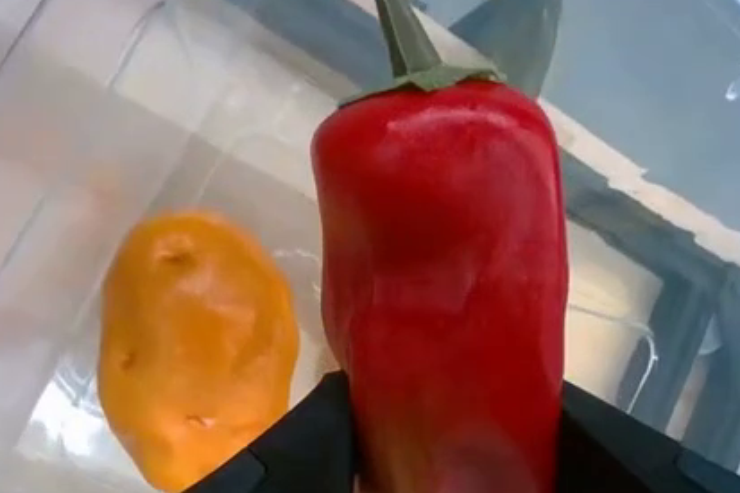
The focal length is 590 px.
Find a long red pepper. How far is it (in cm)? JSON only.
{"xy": [441, 257], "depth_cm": 8.0}
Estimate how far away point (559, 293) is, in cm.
8.6
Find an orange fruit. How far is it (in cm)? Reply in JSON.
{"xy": [199, 346], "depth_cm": 18.0}
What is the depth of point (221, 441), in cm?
18.4
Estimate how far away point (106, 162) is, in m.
0.216
